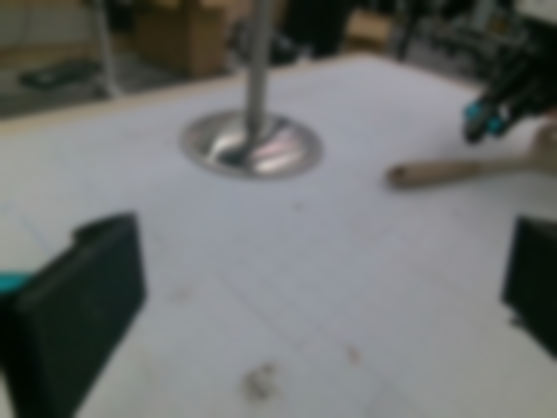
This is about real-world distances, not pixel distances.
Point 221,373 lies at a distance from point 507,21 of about 4329 mm.
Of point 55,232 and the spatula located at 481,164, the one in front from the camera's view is point 55,232.
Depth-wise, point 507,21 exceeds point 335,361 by 3252 mm.
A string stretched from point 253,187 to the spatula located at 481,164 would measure 252 mm.
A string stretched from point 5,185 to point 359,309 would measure 283 mm.
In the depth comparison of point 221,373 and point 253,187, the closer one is point 221,373.
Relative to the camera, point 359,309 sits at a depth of 240 mm.
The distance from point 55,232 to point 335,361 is 206 mm.
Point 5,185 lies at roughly 297 mm from the camera.
